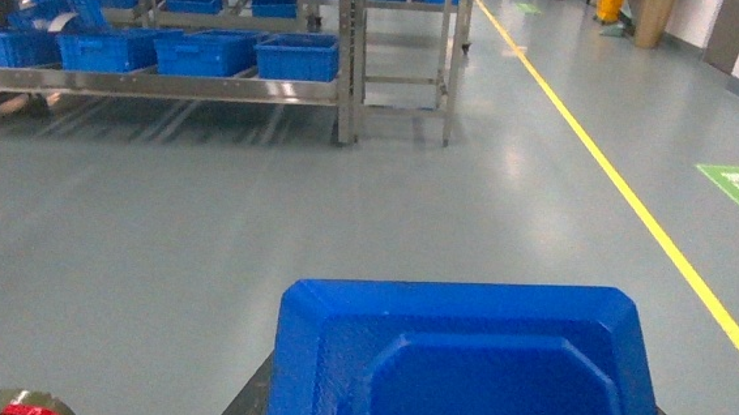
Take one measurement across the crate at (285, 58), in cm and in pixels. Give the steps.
Real size ≈ 36.1 cm
Edges: (257, 58), (337, 58)
Apparent size = 337 - 257 = 80 px
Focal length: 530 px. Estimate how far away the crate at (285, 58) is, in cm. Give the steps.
Depth = focal length * real size / apparent size = 530 * 36.1 / 80 = 239.2 cm
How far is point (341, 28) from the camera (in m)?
2.411
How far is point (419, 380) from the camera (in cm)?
6.3
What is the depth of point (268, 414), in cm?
6.4
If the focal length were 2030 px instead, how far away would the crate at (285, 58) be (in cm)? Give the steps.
Depth = focal length * real size / apparent size = 2030 * 36.1 / 80 = 916.0 cm
